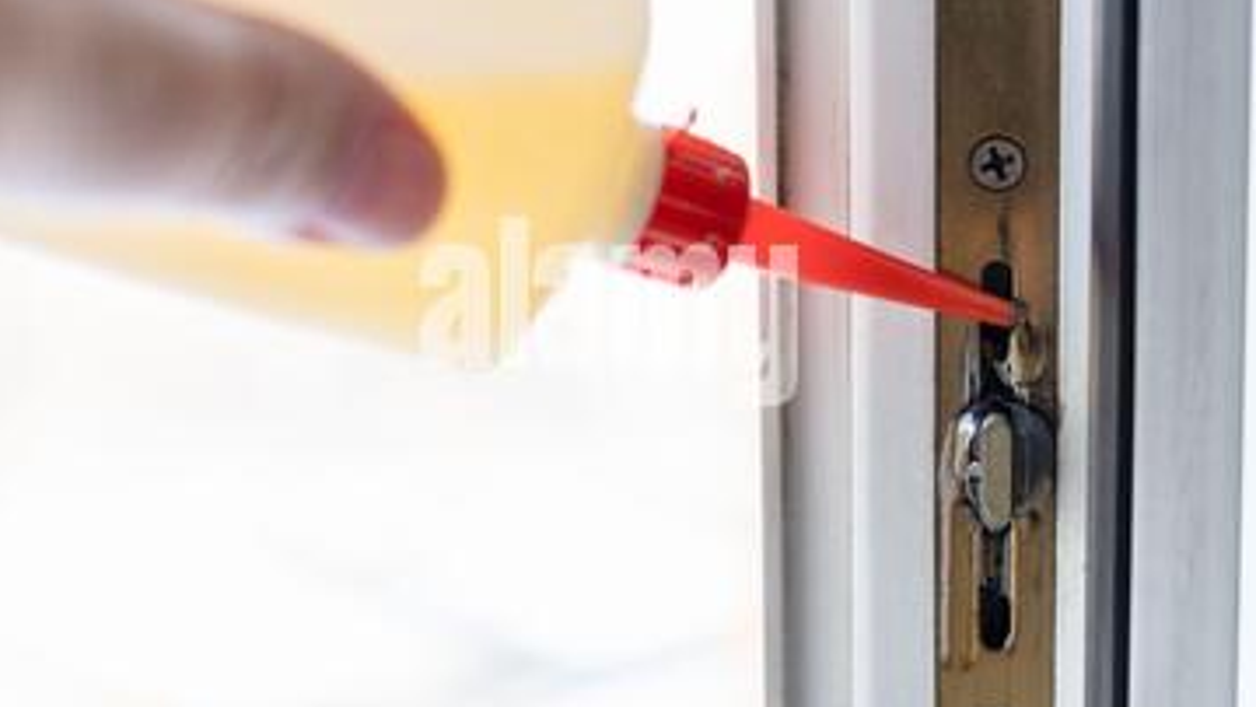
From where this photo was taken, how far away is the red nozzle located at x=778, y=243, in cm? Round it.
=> 33
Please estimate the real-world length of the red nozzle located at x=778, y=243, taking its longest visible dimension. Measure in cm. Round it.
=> 5
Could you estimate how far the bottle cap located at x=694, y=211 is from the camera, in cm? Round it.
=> 32
